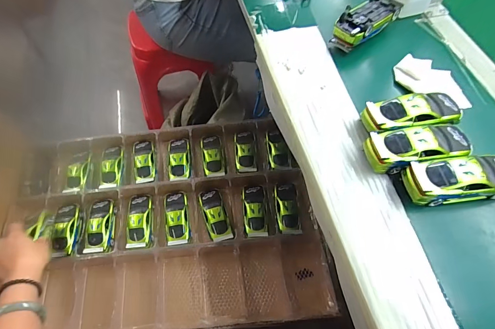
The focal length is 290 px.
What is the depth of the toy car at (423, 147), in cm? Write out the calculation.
Endpoints: (364, 155), (469, 140)
True size ≈ 13.8 cm
Size in the image = √((469 - 364)² + (155 - 140)²) = 106 px
Distance from the camera = focal length · true size / size in the image = 290 · 13.8 / 106 = 37.8 cm
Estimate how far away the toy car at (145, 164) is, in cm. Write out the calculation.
Endpoints: (142, 140), (146, 182)
True size ≈ 10.0 cm
Size in the image = √((146 - 142)² + (182 - 140)²) = 42 px
Distance from the camera = focal length · true size / size in the image = 290 · 10.0 / 42 = 69.0 cm
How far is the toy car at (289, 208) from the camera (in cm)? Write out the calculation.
Endpoints: (284, 184), (290, 234)
True size ≈ 10.6 cm
Size in the image = √((290 - 284)² + (234 - 184)²) = 50 px
Distance from the camera = focal length · true size / size in the image = 290 · 10.6 / 50 = 61.5 cm
